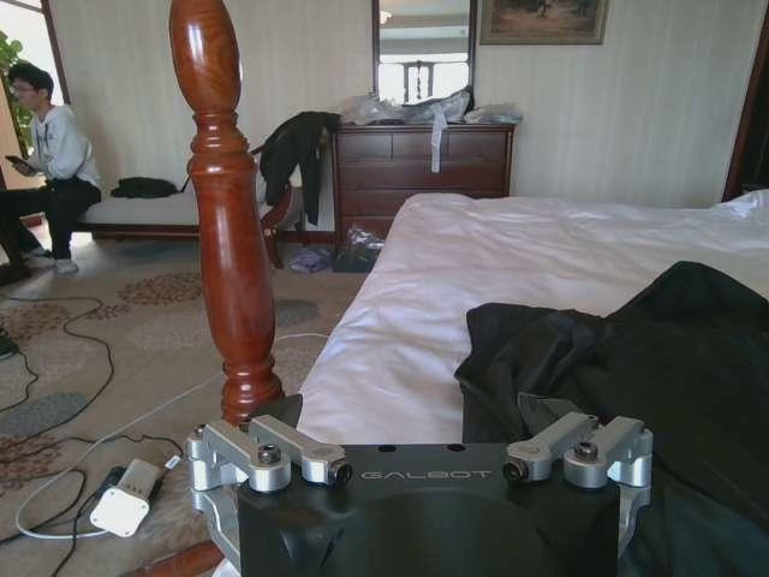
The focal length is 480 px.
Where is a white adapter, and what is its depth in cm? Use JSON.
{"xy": [121, 510], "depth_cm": 104.8}
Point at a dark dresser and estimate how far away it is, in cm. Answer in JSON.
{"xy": [380, 162], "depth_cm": 308.3}
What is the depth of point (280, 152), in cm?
280.2
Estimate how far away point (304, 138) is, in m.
2.745
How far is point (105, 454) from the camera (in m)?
1.336
